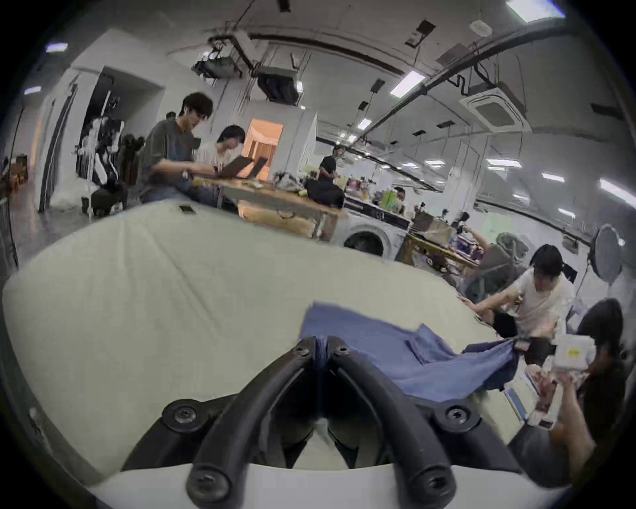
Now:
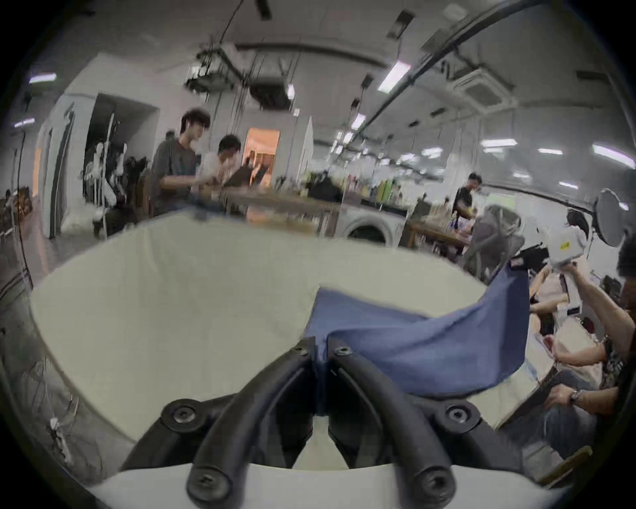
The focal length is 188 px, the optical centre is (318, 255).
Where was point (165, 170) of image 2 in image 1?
[160, 152]
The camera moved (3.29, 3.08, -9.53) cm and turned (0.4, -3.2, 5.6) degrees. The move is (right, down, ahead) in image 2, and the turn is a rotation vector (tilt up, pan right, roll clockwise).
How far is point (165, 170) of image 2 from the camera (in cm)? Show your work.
In image 1: (160, 152)
Lens distortion: too large to triangulate
Depth by eye ≈ 97.6 cm
